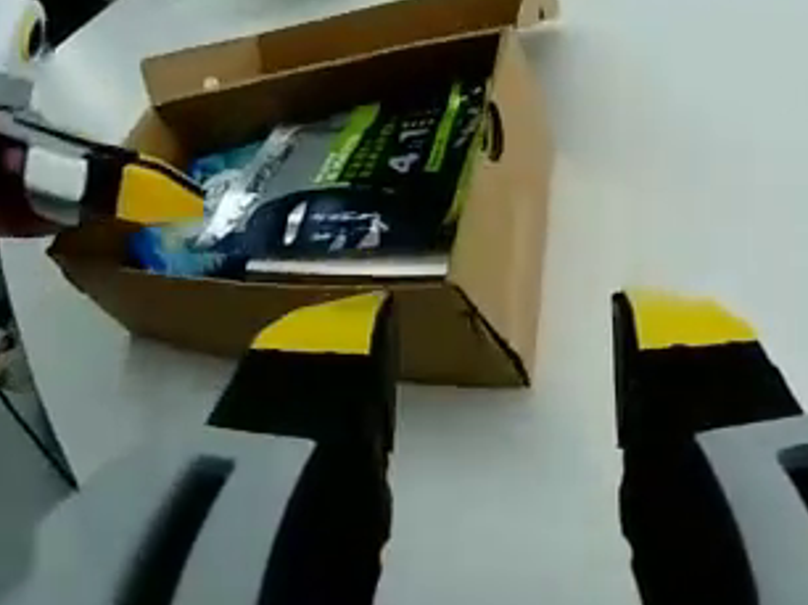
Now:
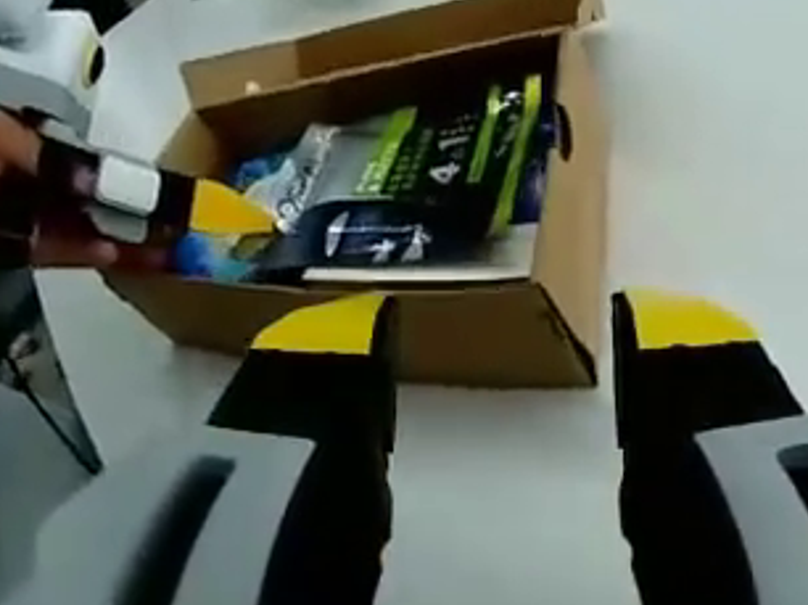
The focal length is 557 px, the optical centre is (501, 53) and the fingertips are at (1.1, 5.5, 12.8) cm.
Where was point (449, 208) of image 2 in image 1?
[406, 197]
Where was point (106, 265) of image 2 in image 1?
[59, 255]
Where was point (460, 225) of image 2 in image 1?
[416, 216]
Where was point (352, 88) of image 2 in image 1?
[310, 84]
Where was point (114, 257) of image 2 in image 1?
[55, 242]
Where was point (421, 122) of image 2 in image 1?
[383, 117]
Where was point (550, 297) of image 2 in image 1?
[467, 296]
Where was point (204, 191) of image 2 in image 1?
[133, 177]
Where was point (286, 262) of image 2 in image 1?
[232, 257]
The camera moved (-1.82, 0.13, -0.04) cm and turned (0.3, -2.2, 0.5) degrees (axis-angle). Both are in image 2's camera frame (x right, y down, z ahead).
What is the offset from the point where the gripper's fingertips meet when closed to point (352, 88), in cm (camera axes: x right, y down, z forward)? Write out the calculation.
Match in image 1: (310, 84)
Lens distortion: too large to triangulate
Depth by eye ≈ 33.4 cm
Right of the camera ≈ -9.1 cm
Down from the camera ≈ 2.1 cm
From the fingertips = (right, down, depth) - fingertips = (-9.1, 2.1, 33.4) - (1.1, 5.5, 12.8) = (-10.2, -3.4, 20.6) cm
Between the fingers? no
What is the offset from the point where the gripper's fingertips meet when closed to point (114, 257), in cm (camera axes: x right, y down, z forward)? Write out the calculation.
Match in image 1: (55, 242)
Lens distortion: too large to triangulate
Depth by eye ≈ 22.5 cm
Right of the camera ≈ -20.2 cm
Down from the camera ≈ 10.6 cm
From the fingertips = (right, down, depth) - fingertips = (-20.2, 10.6, 22.5) - (1.1, 5.5, 12.8) = (-21.3, 5.1, 9.7) cm
Between the fingers? no
